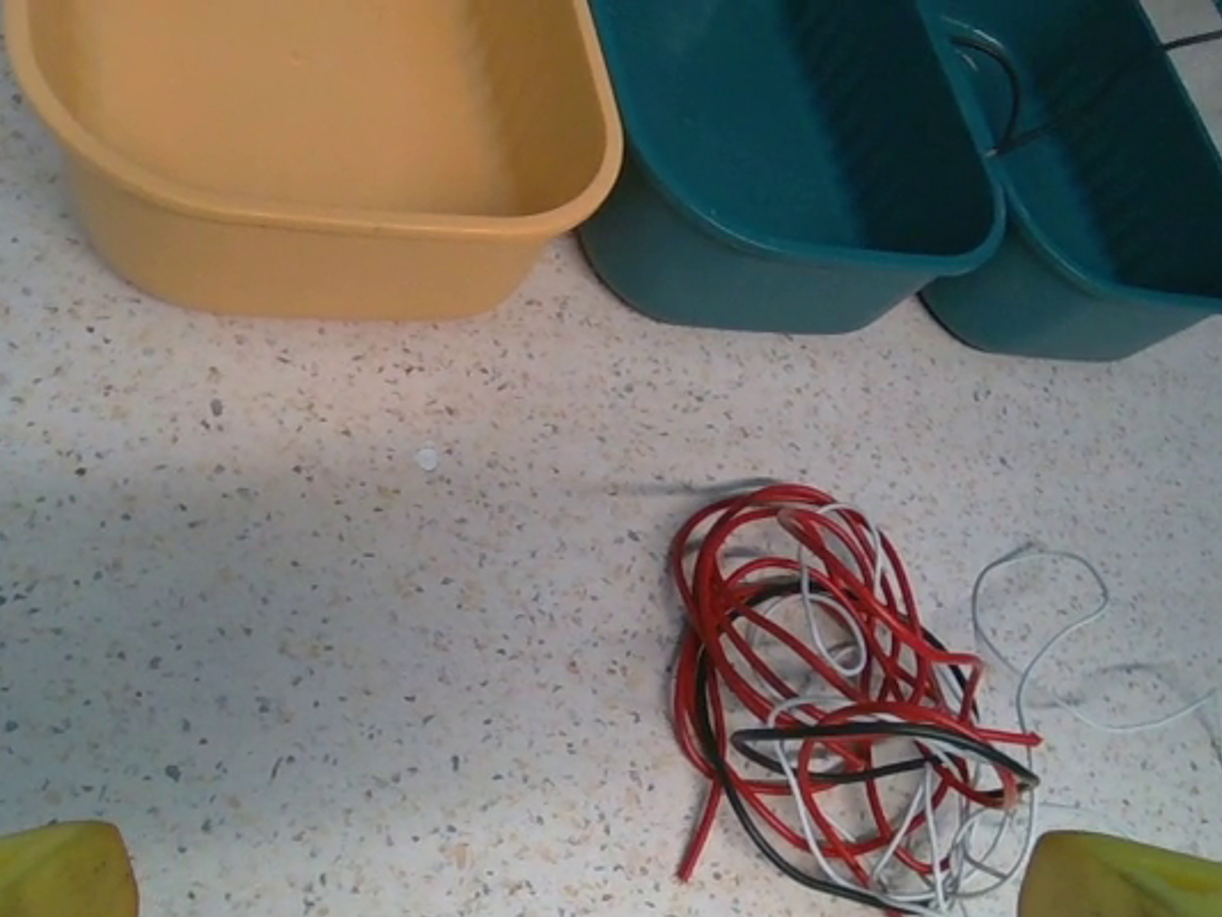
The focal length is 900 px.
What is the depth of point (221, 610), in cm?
24.1
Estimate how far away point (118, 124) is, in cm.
27.8
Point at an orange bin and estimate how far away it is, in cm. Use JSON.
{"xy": [283, 159], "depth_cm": 29.9}
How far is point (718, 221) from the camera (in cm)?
27.3
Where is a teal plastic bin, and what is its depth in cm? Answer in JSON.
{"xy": [803, 182], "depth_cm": 39.6}
